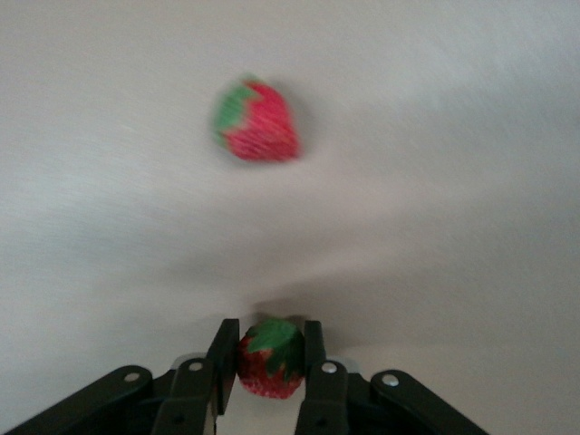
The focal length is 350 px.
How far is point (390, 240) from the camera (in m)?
0.154
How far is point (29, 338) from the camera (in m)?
0.181
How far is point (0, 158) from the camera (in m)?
0.164
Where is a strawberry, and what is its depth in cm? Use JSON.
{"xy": [270, 349], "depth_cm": 13.7}
